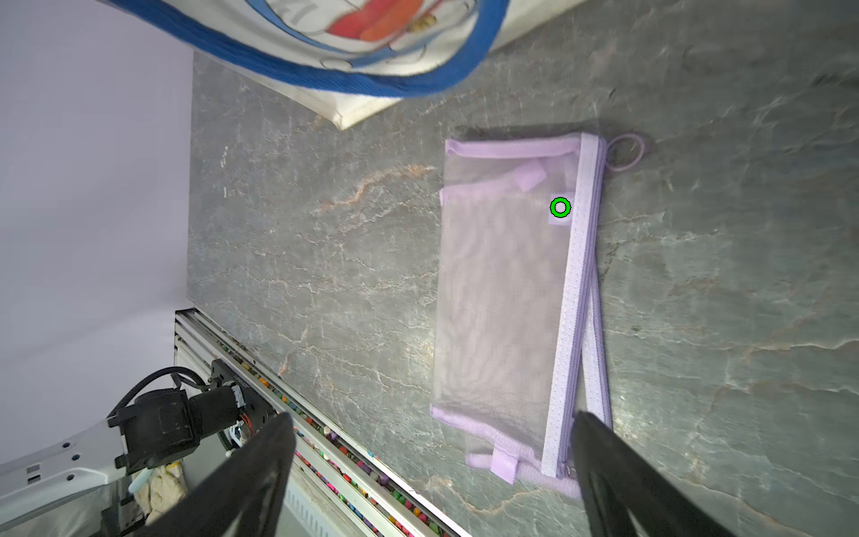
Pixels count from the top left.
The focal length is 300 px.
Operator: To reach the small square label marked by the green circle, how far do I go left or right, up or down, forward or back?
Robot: Right 9.0 centimetres / up 2.5 centimetres / forward 14.5 centimetres
